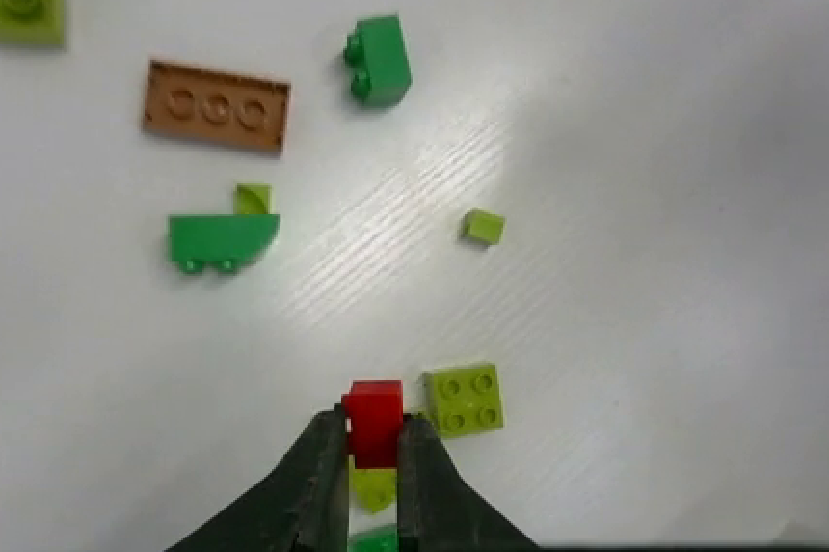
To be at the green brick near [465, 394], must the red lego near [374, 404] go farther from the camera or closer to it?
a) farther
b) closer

a) farther

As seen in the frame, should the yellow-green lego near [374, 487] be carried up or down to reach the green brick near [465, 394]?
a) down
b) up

b) up

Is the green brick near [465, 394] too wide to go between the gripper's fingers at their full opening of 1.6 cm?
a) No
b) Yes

b) Yes

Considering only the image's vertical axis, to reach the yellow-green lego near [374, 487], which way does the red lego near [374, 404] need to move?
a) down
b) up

a) down

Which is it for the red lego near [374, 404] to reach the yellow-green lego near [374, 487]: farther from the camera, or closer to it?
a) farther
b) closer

a) farther

